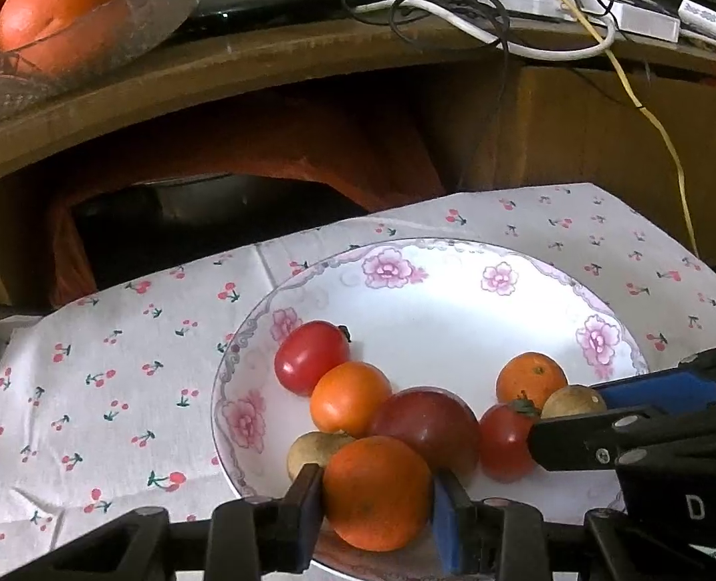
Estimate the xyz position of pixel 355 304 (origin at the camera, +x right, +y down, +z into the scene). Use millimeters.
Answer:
(-1, 7, 255)

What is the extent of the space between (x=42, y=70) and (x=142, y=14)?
62mm

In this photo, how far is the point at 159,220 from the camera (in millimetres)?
387

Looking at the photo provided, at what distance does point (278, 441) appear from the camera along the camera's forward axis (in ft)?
0.649

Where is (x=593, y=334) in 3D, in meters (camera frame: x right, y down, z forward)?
(0.111, 0.018, 0.215)

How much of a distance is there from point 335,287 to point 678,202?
1.309 ft

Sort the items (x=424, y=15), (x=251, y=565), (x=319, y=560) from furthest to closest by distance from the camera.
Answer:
(x=424, y=15)
(x=319, y=560)
(x=251, y=565)

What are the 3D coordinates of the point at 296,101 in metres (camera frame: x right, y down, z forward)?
(-0.054, -0.165, 0.410)

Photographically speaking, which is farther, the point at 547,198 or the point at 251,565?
the point at 547,198

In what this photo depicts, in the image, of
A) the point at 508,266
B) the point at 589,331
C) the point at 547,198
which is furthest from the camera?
the point at 547,198

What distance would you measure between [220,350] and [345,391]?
100 mm

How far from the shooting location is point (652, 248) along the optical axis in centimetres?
31.2

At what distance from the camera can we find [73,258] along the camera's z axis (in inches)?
12.72

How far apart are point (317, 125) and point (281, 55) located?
0.127m

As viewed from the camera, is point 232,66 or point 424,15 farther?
point 424,15

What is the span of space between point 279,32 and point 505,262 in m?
0.217

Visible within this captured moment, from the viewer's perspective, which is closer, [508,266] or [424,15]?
[508,266]

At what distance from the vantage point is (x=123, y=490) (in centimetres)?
19.4

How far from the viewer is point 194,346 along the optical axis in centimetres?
26.4

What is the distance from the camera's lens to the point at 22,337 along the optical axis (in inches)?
10.77

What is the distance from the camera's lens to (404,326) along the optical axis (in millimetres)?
251

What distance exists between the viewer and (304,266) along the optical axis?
12.30 inches

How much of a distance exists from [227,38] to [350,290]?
0.204m
